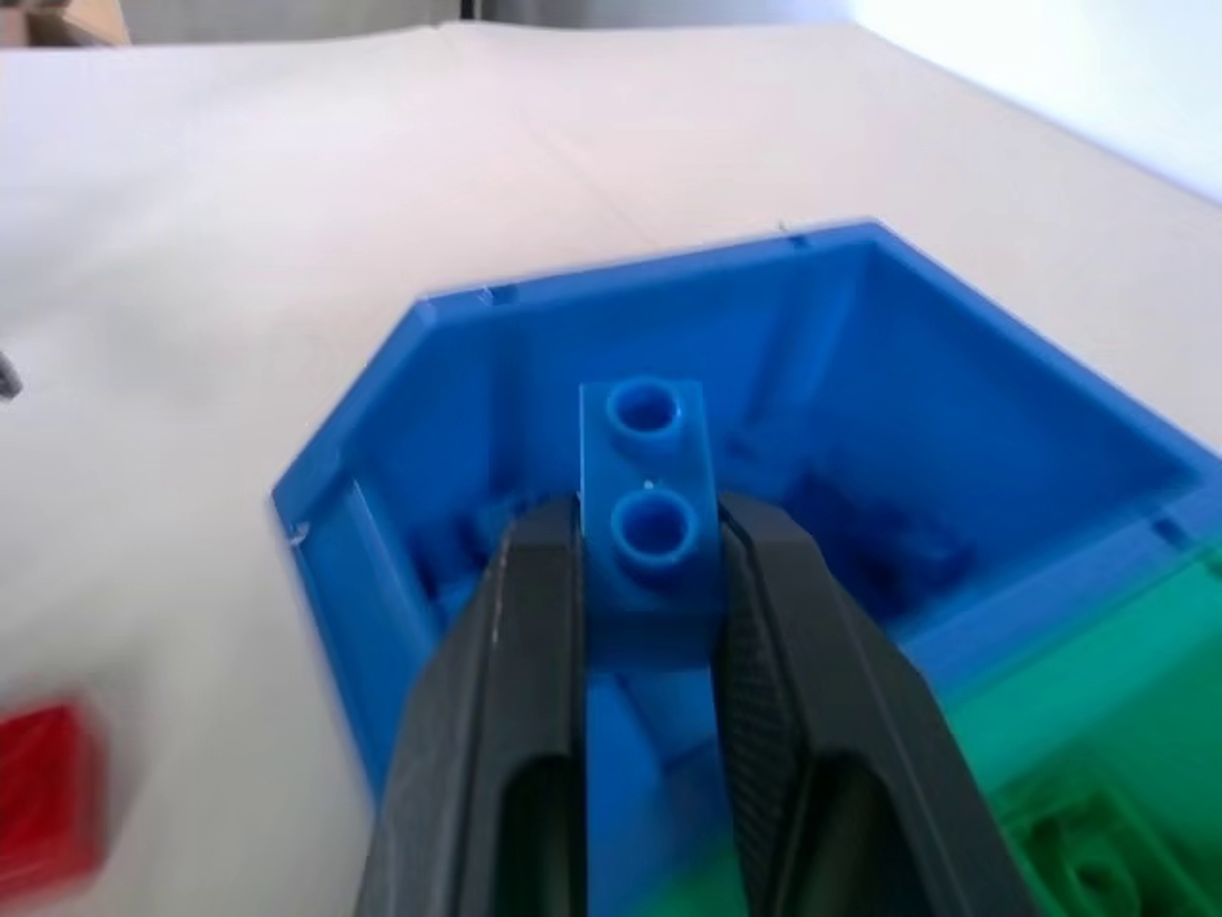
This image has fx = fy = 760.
1. Next: overall length of the small blue block at (655, 583).
Probably 4 cm.
2. The small blue block at (655, 583) or the dropped red block at (52, 768): which one is nearer the camera?
The small blue block sits closer.
